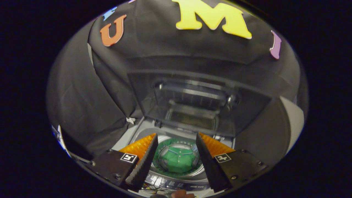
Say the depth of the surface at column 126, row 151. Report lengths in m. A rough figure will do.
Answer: 0.08
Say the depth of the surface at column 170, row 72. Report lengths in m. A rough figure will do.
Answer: 0.16
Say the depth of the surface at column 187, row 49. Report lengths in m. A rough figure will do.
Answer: 0.36
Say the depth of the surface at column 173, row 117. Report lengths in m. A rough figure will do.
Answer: 0.28
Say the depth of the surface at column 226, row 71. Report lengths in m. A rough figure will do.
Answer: 0.40
